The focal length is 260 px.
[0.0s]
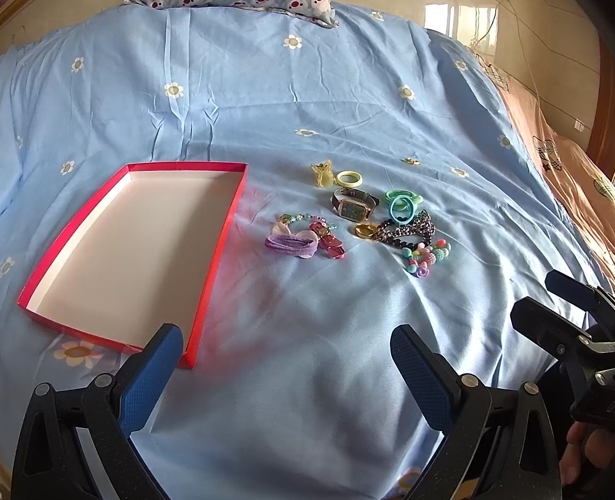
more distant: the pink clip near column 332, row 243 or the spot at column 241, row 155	The spot at column 241, row 155.
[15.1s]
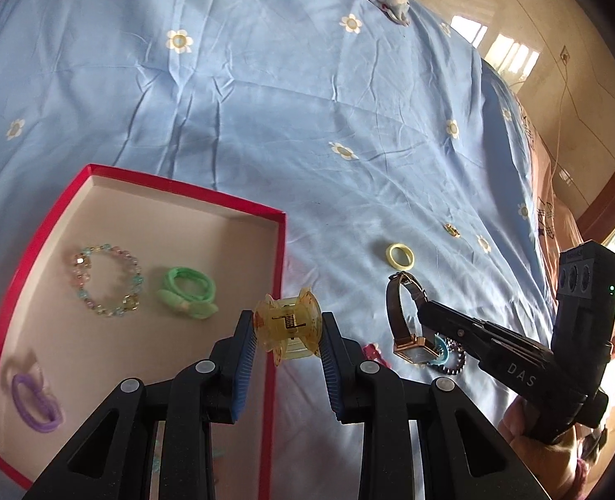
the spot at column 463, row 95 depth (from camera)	0.486 meters.
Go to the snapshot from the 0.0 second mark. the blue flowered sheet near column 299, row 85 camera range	0.532 meters.
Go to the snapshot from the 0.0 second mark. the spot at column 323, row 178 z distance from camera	0.355 meters.
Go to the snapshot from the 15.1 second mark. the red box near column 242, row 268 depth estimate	0.216 meters.
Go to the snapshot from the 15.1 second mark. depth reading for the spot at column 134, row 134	0.274 meters.
